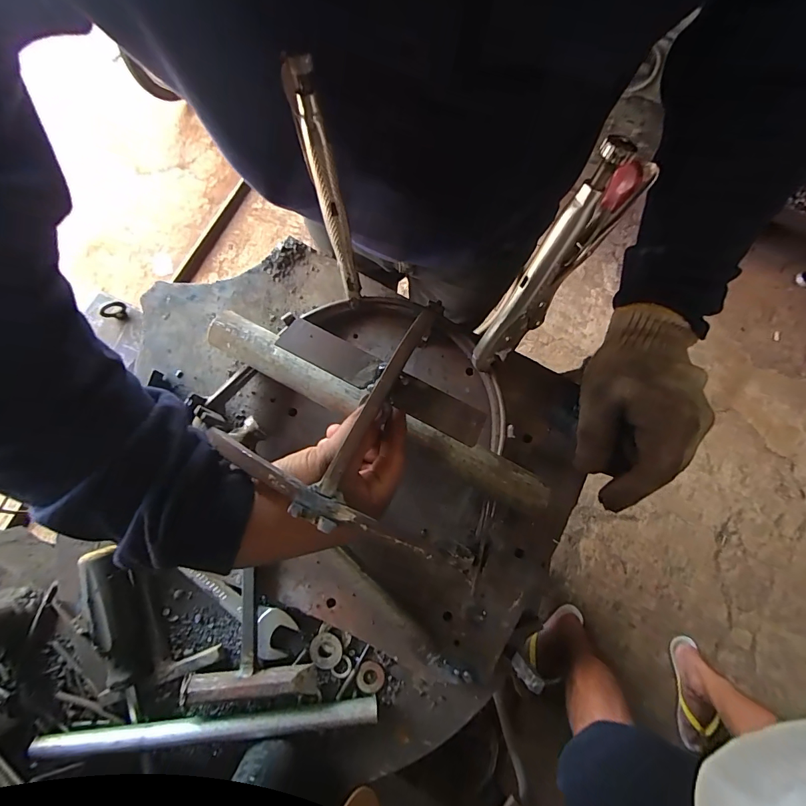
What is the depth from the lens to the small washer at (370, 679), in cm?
33.2
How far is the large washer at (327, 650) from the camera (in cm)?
33.1
